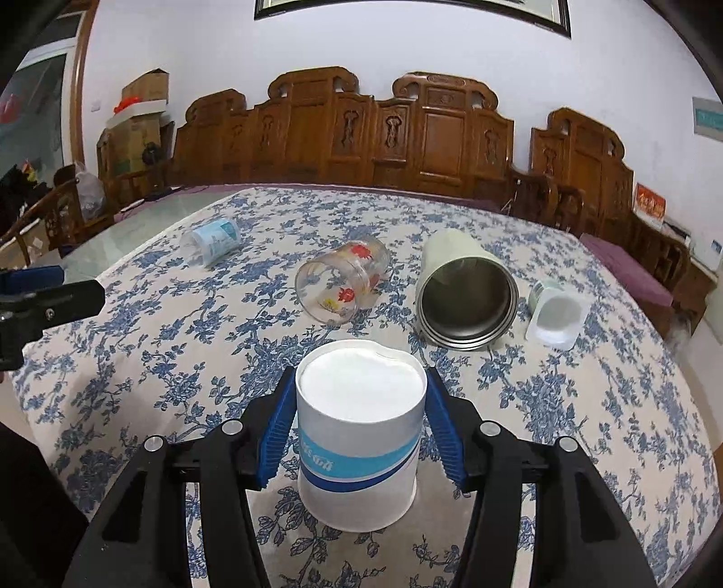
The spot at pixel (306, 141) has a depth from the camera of one hundred twenty-six centimetres.
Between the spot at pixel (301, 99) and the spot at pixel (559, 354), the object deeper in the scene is the spot at pixel (301, 99).
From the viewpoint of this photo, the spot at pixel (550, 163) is one hundred one centimetres away.
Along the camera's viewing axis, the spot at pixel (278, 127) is one hundred twenty-six centimetres out.
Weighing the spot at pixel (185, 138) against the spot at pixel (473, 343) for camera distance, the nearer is the spot at pixel (473, 343).
